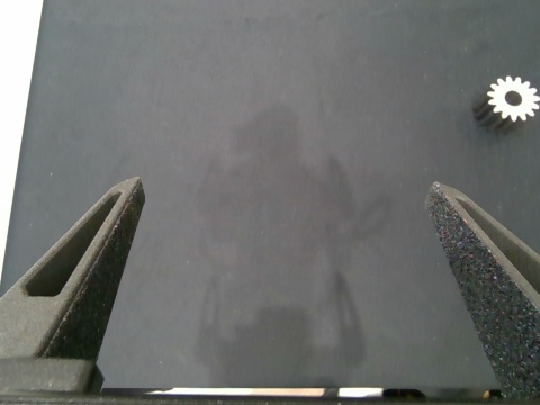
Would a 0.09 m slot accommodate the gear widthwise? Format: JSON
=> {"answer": true}
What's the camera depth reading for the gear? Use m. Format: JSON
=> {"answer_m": 0.309}
